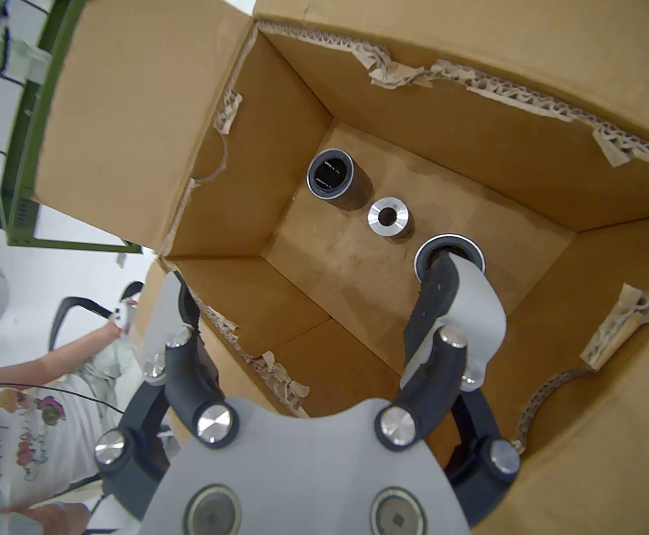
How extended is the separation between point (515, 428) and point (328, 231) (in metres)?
0.252

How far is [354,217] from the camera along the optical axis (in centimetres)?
29.9

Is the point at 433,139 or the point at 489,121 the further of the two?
the point at 433,139

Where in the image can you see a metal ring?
(471, 254)

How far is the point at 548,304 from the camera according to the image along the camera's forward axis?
6.86 inches

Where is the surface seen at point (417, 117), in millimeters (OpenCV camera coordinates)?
(77, -109, 181)

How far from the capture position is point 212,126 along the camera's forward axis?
0.203m

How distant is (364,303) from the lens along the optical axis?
0.963 ft

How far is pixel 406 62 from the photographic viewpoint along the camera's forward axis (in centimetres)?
13.4

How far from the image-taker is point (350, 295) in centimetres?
30.1

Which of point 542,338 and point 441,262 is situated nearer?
point 441,262

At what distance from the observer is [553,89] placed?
0.094 m

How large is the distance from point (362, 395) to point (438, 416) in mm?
176

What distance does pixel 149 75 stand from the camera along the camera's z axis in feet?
0.587

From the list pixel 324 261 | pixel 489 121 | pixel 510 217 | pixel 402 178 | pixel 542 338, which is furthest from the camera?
pixel 324 261

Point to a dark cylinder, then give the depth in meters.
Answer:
[329, 179], 0.264 meters

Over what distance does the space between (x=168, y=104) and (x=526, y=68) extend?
238mm

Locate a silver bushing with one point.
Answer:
(388,217)

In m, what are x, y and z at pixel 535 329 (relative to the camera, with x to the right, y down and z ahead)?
(0.164, 0.053, 0.170)

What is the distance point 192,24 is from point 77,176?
15.9 centimetres
